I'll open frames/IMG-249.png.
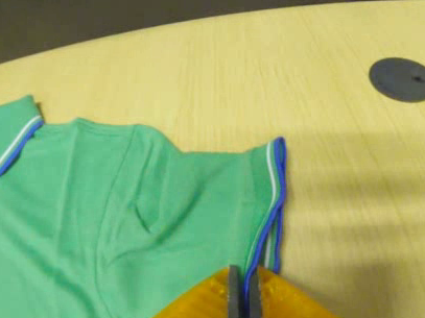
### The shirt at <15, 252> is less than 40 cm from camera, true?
yes

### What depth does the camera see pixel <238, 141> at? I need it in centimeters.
21.2 cm

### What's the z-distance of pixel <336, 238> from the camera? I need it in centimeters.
16.2 cm

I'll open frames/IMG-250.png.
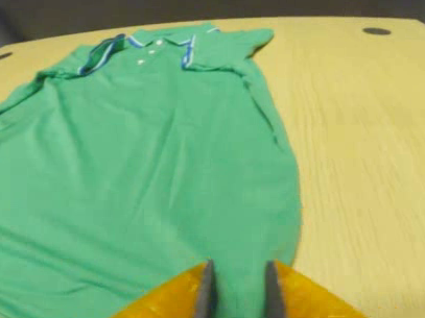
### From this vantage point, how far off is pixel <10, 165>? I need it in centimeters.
28.5 cm

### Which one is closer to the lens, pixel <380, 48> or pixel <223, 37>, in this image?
pixel <380, 48>

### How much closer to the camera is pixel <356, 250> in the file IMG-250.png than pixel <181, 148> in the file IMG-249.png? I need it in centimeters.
3.8 cm

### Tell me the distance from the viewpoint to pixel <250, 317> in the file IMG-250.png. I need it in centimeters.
14.7 cm

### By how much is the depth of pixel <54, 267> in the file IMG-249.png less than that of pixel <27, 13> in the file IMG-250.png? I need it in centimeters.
57.2 cm

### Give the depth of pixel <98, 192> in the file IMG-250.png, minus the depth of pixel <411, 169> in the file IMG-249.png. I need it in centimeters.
7.4 cm

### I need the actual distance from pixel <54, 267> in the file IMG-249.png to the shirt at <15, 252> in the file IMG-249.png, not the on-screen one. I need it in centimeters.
3.5 cm

